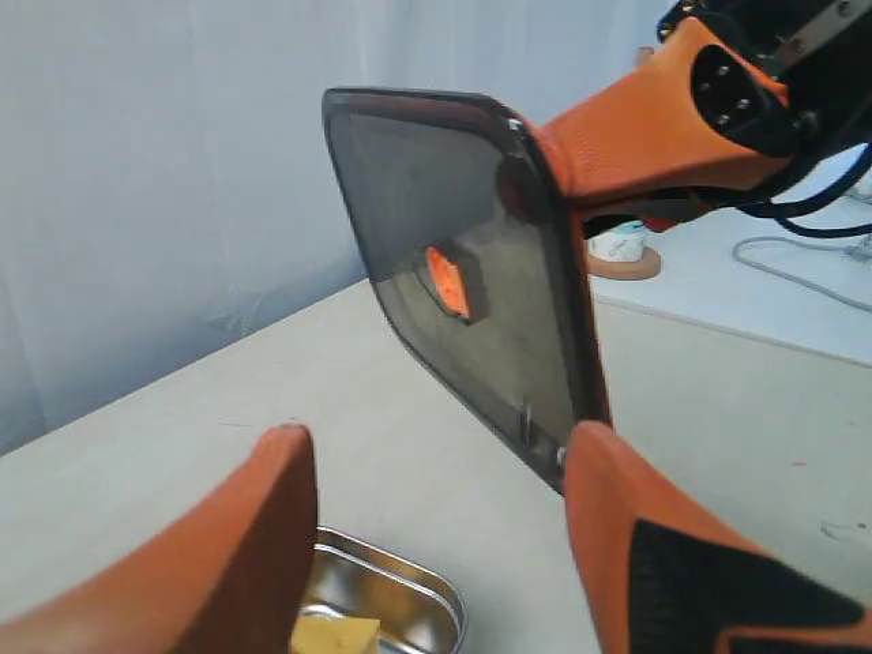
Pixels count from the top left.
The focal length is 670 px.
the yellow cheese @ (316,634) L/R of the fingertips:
left
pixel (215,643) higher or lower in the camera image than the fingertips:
lower
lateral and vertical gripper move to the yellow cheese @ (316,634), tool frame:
0.07 meters left, then 0.27 meters down
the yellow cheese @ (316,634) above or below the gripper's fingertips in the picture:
below
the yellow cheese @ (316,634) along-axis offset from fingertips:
0.22 meters
